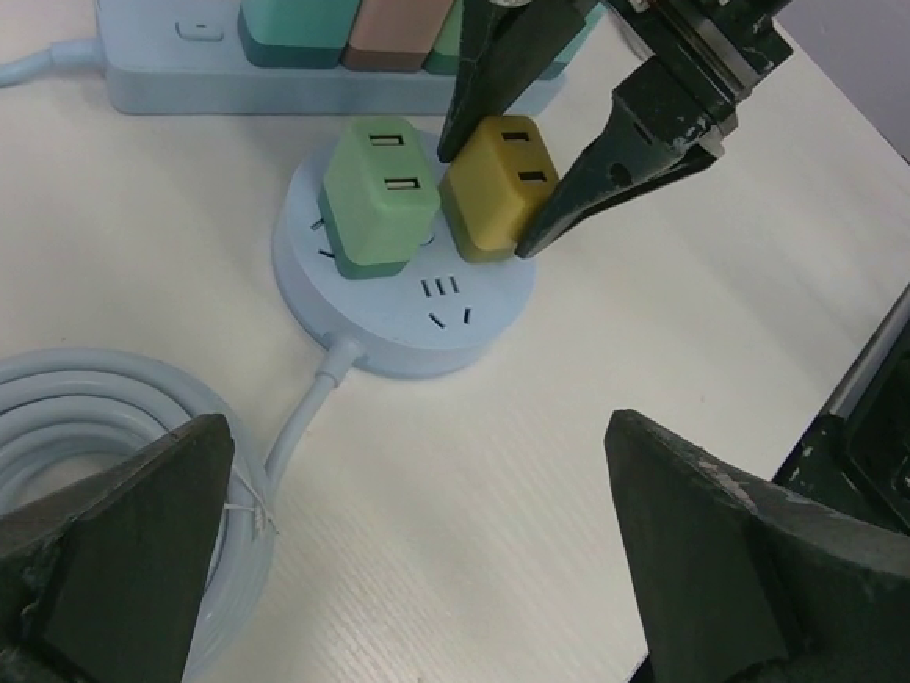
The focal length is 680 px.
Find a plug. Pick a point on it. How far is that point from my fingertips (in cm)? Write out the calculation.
Where the fingertips would meet: at (418, 427), depth ≈ 14.9 cm
Plug: at (376, 191), depth ≈ 22.0 cm
Ahead = object depth − fingertip depth = 22.0 − 14.9 = 7.1 cm
Right of the fingertips ≈ -1.4 cm
Down from the fingertips ≈ -6.7 cm
Straight-line distance = √(ahead² + right² + down²) = √(7.1² + (-1.4)² + (-6.7)²) = 9.9 cm
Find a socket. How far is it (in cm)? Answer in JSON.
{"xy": [428, 315], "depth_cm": 26.0}
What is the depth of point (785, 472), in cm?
34.5
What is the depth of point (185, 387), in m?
0.22
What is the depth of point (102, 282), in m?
0.25
